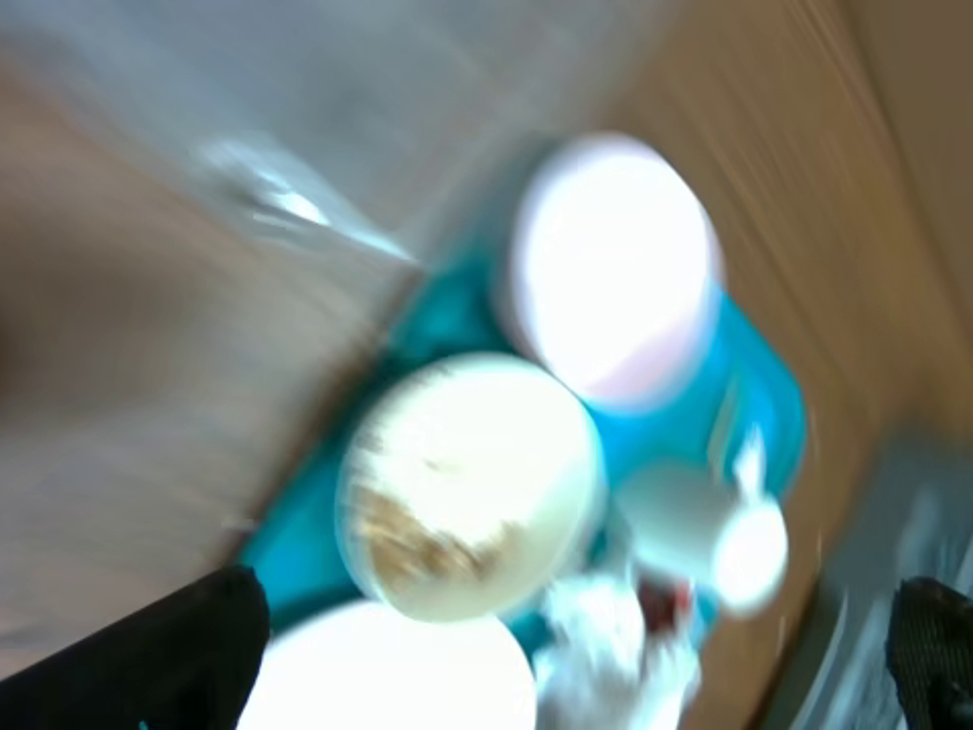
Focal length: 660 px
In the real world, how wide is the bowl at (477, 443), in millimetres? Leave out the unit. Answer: 122
